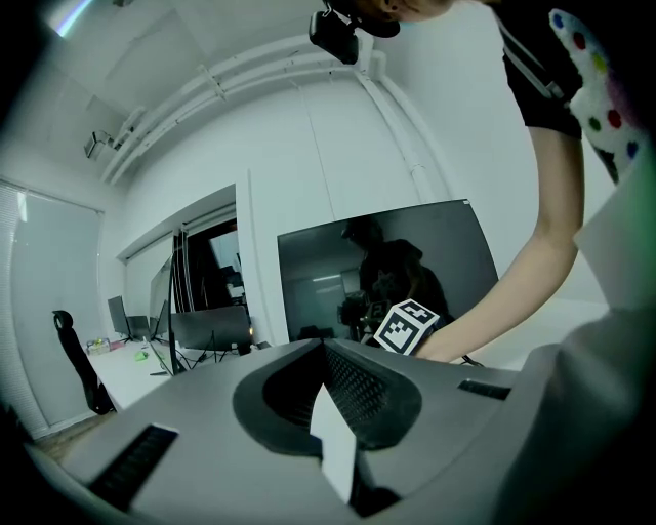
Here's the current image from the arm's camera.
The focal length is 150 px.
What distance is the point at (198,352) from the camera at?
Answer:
Approx. 27.8 in
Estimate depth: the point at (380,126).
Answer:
Approx. 34.0 in
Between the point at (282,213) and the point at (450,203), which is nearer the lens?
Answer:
The point at (450,203)
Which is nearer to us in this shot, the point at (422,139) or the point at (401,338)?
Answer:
The point at (401,338)
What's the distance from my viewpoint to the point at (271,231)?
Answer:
Approx. 34.1 in
